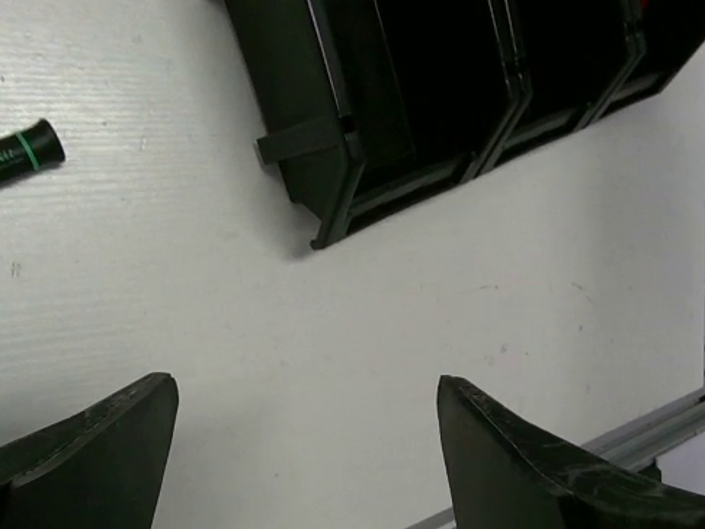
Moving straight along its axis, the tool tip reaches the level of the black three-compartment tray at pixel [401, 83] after 10.1 inches.
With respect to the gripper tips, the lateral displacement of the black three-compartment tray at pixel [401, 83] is 2.0 inches right.
